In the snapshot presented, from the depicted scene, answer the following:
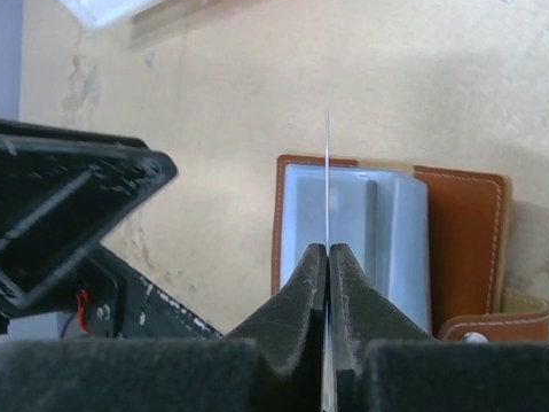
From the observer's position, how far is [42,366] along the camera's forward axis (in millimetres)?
35

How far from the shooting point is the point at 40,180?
0.668ft

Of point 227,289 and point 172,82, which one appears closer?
point 227,289

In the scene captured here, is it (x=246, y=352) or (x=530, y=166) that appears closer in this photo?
(x=246, y=352)

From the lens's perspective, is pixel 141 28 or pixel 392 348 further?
pixel 141 28

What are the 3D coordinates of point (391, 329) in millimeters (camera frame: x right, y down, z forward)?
(19, 21, 81)

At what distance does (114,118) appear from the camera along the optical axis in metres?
0.472

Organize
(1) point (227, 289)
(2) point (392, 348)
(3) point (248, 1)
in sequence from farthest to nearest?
(1) point (227, 289) → (3) point (248, 1) → (2) point (392, 348)

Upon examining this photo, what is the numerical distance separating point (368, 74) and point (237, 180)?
0.123m

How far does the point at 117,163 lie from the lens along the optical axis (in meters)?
0.216

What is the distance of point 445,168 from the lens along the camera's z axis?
0.218 m

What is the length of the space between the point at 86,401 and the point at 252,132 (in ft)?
0.965

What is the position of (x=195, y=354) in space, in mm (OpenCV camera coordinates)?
(-5, 10, 35)

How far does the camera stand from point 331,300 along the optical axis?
0.103 m

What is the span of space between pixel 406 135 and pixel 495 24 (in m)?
0.063

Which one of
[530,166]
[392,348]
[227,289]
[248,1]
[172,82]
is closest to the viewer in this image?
[392,348]

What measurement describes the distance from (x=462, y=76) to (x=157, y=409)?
21.0cm

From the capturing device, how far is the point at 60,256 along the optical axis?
0.690ft

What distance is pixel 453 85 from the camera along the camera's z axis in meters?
0.213

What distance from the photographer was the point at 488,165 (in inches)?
7.98

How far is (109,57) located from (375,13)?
308mm

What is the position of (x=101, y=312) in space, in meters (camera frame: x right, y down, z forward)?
(-0.155, 0.097, 0.472)

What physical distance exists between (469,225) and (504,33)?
0.081m
